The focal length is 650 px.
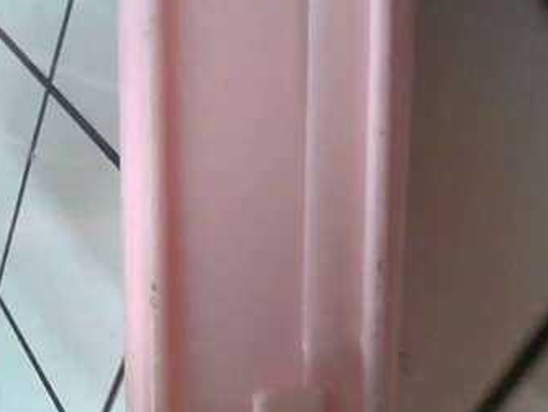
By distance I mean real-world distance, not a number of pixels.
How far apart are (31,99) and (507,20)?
0.199 metres

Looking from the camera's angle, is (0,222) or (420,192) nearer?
(420,192)

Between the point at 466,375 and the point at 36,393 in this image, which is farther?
the point at 36,393

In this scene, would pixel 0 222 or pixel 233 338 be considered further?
pixel 0 222

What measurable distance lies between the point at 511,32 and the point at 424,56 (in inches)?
0.70

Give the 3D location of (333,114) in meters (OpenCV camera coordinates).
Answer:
(0.005, -0.008, 0.057)

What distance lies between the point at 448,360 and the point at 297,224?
0.081m

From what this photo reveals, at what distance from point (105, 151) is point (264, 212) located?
174 mm

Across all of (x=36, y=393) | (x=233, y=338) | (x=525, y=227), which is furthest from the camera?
(x=36, y=393)

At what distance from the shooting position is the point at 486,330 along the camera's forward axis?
12.1 cm

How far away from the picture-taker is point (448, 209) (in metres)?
0.128

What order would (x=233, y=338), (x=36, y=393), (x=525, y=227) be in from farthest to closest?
(x=36, y=393) → (x=525, y=227) → (x=233, y=338)

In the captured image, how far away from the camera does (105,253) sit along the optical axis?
21.8 cm

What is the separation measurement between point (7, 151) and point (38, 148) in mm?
32

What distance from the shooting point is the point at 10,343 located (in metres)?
0.275

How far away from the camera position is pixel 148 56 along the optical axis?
0.058 m

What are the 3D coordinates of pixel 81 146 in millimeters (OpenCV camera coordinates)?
(-69, -21, 233)

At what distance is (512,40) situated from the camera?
121mm

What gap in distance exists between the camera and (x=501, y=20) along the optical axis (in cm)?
12.3

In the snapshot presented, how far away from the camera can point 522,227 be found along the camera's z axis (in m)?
0.118

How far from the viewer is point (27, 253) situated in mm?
264

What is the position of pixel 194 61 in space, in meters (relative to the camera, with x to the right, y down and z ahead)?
(-0.007, -0.012, 0.058)

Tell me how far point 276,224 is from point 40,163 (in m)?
0.222
